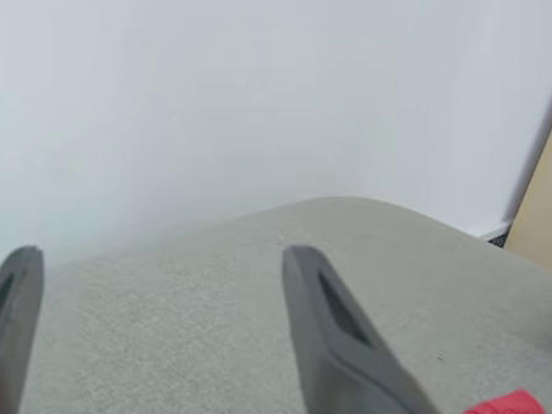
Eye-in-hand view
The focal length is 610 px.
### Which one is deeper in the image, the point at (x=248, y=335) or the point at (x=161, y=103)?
The point at (x=161, y=103).

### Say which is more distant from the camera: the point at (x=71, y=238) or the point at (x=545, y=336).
The point at (x=71, y=238).

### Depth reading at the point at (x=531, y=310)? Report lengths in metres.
0.419m.

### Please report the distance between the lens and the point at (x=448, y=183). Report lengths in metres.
1.024m.

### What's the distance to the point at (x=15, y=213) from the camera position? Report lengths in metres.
0.452m.

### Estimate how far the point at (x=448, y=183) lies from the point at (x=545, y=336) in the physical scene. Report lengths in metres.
0.657m.

